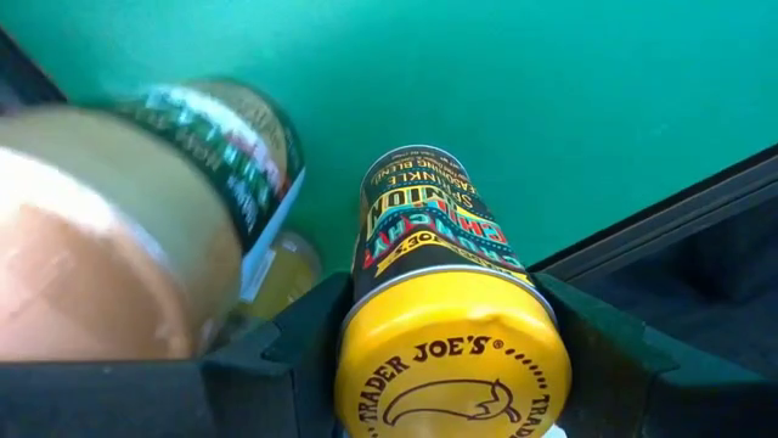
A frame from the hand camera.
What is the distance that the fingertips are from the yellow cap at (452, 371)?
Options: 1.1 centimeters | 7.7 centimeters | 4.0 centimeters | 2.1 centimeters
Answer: 4.0 centimeters
